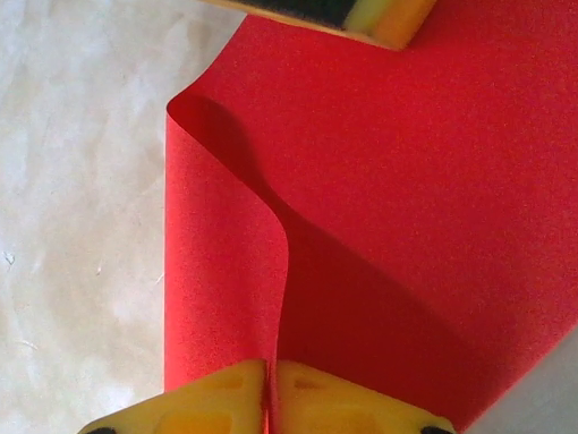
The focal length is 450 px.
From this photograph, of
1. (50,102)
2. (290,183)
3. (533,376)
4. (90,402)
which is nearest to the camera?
(533,376)

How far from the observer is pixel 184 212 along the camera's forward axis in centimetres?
11.2

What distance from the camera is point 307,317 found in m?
0.09

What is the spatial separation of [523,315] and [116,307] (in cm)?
10.1

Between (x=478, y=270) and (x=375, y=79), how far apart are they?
4.3 centimetres

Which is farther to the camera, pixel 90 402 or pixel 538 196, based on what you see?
pixel 90 402

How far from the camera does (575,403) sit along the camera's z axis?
2.85 inches

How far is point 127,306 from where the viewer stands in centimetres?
12.2

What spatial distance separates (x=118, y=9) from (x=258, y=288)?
0.10m

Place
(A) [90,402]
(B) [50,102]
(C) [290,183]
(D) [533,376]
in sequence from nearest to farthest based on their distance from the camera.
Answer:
1. (D) [533,376]
2. (C) [290,183]
3. (A) [90,402]
4. (B) [50,102]

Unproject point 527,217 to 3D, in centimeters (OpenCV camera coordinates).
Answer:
(4.1, 0.0, 7.8)

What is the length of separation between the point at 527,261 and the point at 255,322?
55mm

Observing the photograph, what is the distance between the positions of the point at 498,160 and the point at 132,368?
0.333 ft

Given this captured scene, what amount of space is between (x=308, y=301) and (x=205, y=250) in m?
0.03

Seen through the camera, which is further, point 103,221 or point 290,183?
point 103,221

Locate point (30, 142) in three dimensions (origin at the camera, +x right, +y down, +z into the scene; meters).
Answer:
(-0.094, -0.027, 0.156)

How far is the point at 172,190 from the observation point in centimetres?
11.7

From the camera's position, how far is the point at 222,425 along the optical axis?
0.228 feet

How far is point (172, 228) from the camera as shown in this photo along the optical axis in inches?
4.51

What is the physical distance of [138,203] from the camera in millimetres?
125

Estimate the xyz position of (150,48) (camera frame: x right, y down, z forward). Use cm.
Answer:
(-4.2, -5.1, 13.1)

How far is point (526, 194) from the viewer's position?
78 millimetres
